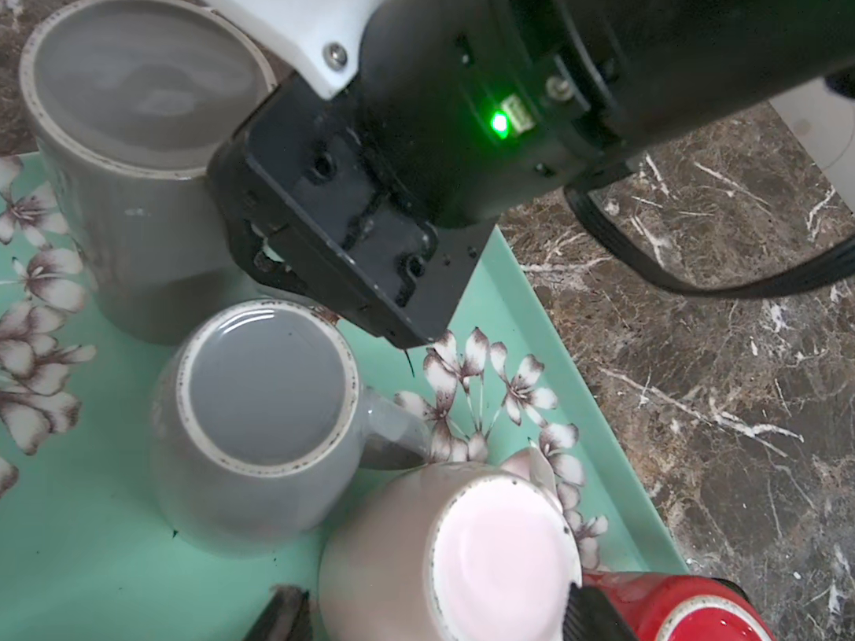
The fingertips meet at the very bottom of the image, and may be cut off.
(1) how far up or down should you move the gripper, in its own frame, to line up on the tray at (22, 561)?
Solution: Down by 8 cm
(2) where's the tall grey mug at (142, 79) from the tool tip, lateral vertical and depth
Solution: Left by 10 cm / up by 7 cm / forward by 12 cm
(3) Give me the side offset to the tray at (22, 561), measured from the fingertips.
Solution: Left by 16 cm
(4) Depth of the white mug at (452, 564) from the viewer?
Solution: About 15 cm
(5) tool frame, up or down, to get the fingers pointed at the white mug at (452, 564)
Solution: Down
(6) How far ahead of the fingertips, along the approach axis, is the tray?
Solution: About 8 cm
